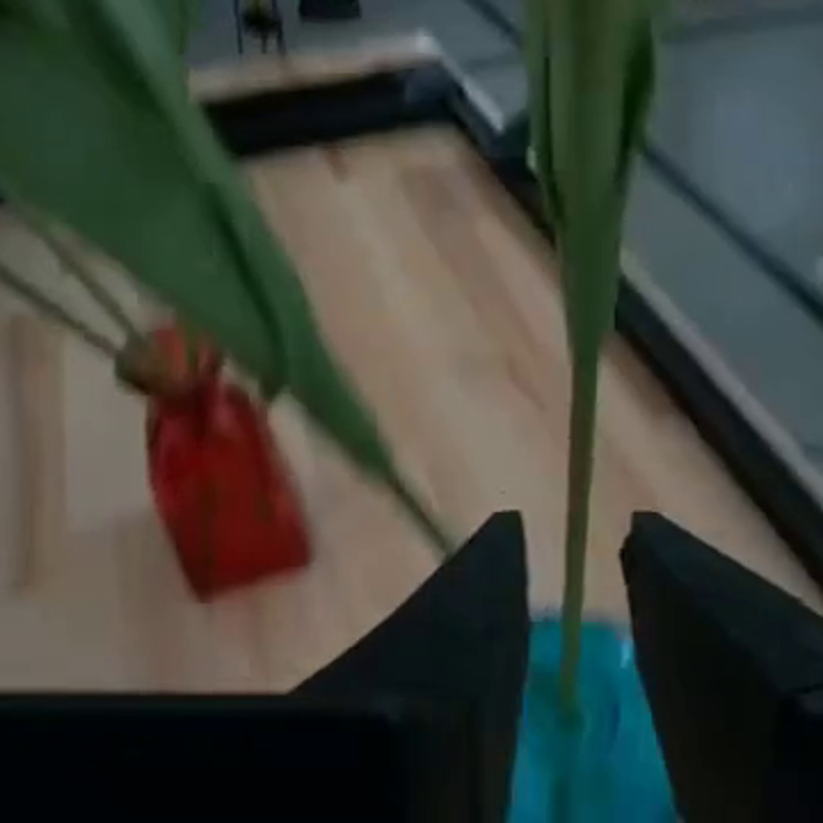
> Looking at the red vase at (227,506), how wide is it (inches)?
About 1.7 inches, judging by the image.
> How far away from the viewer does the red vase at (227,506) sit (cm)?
Close to 27.8 centimeters.
